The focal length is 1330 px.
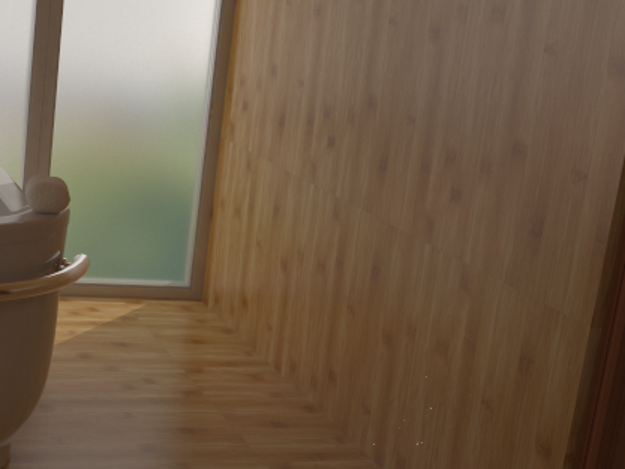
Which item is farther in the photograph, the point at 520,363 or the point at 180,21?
the point at 180,21

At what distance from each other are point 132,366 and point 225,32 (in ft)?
4.75

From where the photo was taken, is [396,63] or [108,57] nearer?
[396,63]

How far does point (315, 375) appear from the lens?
417 centimetres

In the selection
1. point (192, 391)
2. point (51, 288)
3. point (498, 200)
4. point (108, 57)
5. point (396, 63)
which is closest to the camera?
point (51, 288)

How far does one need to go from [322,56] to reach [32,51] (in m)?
1.22

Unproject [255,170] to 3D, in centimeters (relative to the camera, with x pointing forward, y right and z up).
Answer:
(477, -21, 23)

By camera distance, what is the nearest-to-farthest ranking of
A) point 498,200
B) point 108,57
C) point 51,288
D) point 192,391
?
point 51,288 < point 498,200 < point 192,391 < point 108,57

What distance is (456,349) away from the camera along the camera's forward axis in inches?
132

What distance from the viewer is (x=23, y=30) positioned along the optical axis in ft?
15.9

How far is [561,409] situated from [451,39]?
105 cm

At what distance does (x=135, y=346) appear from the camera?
4.53 metres

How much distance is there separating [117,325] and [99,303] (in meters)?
0.30

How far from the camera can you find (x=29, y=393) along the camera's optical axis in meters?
3.15

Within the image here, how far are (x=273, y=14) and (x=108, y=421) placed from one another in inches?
65.0

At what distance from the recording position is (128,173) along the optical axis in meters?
5.11

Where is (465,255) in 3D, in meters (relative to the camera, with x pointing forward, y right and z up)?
(3.34, 0.38, -0.05)

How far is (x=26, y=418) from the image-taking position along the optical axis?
3218mm

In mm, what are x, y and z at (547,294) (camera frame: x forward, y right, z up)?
(2986, 517, -135)

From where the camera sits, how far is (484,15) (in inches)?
131

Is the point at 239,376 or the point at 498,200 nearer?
the point at 498,200

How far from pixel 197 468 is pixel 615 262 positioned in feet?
4.23

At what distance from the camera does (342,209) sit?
405 centimetres
